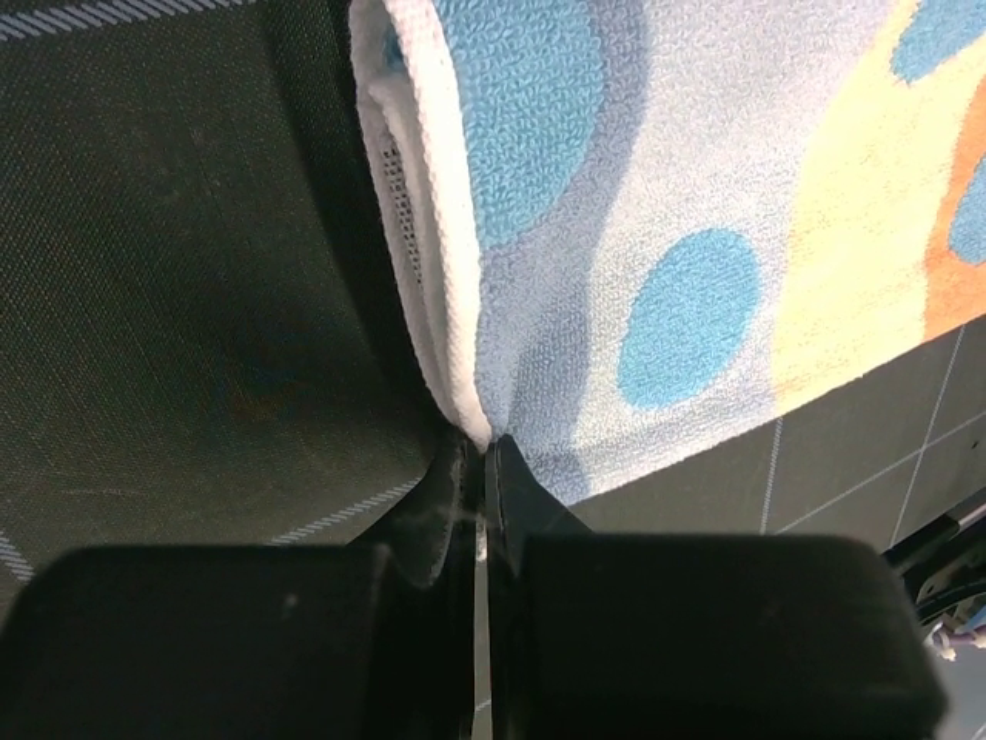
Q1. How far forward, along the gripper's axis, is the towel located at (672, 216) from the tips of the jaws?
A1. About 0.033 metres along the axis.

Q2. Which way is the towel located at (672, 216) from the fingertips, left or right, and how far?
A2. Maybe 0.044 metres right.

